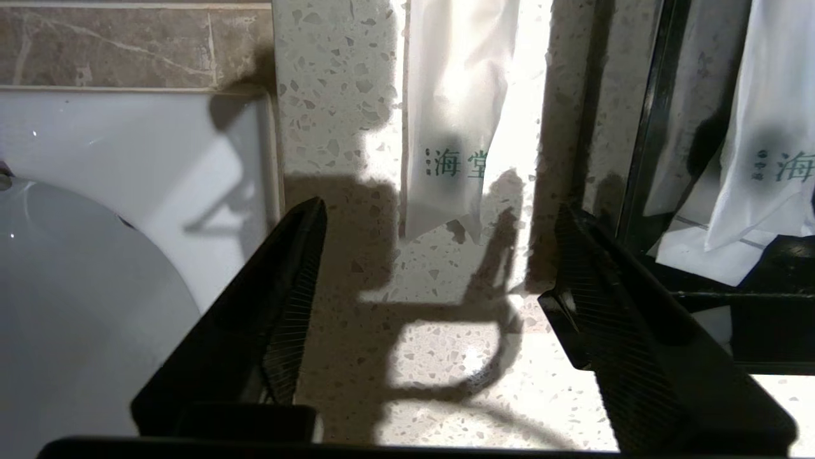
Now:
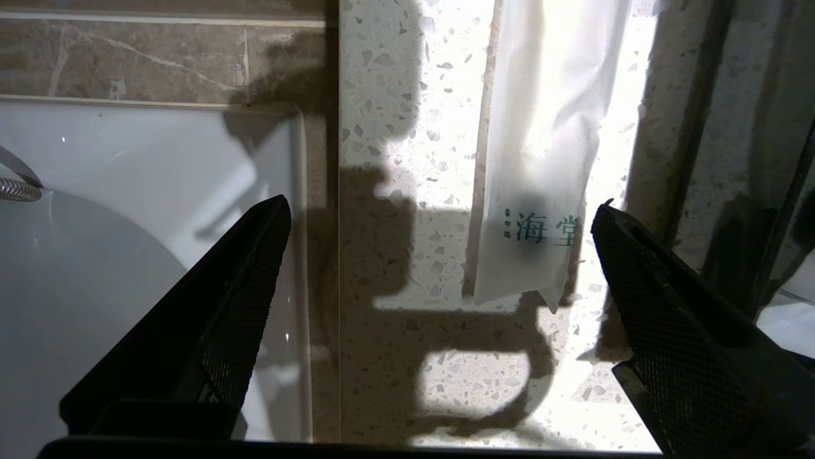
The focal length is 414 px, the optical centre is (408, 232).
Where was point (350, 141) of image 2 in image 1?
[287, 96]
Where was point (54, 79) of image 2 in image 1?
[18, 67]
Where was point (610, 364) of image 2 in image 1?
[538, 296]
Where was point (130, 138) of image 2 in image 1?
[99, 124]
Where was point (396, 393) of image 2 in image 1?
[346, 332]
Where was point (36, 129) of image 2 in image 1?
[3, 117]
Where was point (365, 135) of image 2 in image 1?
[300, 89]
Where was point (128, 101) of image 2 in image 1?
[95, 87]
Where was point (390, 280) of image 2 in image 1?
[332, 224]
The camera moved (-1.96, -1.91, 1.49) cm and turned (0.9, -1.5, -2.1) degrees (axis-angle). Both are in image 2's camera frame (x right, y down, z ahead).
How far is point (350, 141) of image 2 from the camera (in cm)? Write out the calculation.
Match in image 1: (287, 96)
Lens distortion: small
Without the rotation = (287, 96) rotated by (-0.9, 1.5, 2.1) degrees = (304, 100)
Disparity in x = 304 - 350 = -46 px
Pixels from centre = 304 - 408 = -104 px
Depth = (focal length * move right - pixels from centre * move ahead) / disparity = (414 * (-1.96) - (-104) * 1.49) / (-46) = (-811.44 - (-154.96)) / (-46) = -656.48 / (-46) = 14.3 cm
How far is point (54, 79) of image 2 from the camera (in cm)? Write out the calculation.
Match in image 1: (18, 67)
Lens distortion: small
Without the rotation = (18, 67) rotated by (-0.9, 1.5, 2.1) degrees = (46, 65)
Disparity in y = 65 - 79 = -14 px
Pixels from centre = 65 - 232 = -167 px
Depth = (focal length * move down - pixels from centre * move ahead) / disparity = (414 * (-1.91) - (-167) * 1.49) / (-14) = (-790.74 - (-248.83)) / (-14) = -541.91 / (-14) = 38.7 cm
